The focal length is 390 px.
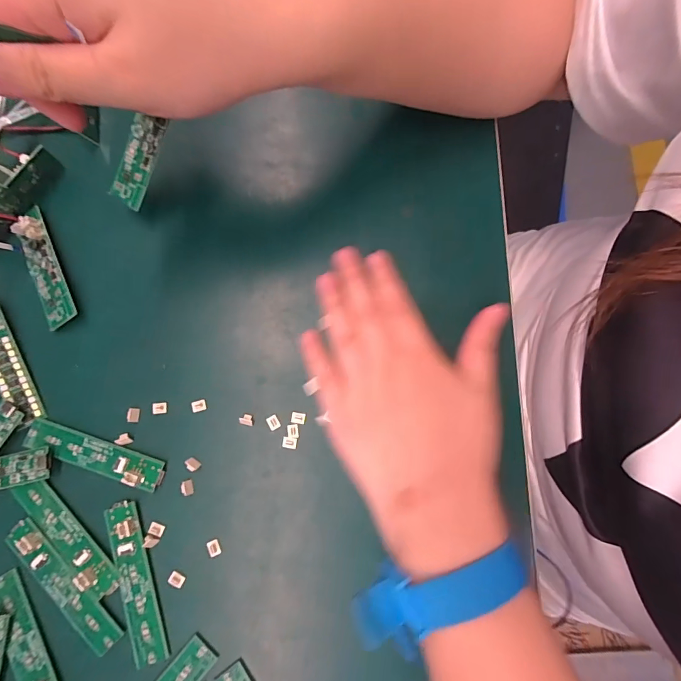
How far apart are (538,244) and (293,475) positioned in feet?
1.05

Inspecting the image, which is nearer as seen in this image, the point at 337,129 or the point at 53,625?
the point at 53,625

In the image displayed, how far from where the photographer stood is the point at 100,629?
211 mm

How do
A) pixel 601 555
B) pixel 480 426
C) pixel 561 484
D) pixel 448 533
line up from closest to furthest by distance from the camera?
pixel 448 533, pixel 480 426, pixel 601 555, pixel 561 484

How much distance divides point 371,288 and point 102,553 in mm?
211

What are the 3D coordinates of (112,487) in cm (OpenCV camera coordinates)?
(-12.9, 8.4, 22.5)

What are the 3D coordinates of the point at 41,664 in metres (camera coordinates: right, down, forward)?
(-0.155, 0.169, 0.207)

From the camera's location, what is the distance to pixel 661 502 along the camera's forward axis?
0.511 ft

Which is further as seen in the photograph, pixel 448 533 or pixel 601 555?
pixel 601 555

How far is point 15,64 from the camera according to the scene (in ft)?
0.47

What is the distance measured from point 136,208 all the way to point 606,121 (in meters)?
0.30

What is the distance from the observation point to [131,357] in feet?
0.80

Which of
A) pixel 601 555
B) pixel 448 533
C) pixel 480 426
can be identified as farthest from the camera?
pixel 601 555

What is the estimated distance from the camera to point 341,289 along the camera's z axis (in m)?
0.24

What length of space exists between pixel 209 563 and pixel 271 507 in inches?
1.75

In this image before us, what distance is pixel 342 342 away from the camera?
0.750ft

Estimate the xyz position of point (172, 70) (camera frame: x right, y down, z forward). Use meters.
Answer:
(-0.063, -0.103, 0.150)

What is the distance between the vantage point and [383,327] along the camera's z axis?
0.23 metres

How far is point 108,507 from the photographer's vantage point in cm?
22.3

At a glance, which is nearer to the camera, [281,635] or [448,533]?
[448,533]

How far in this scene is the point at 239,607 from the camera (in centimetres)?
21.6

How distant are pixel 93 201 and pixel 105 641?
260mm

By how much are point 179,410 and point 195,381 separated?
0.02 metres
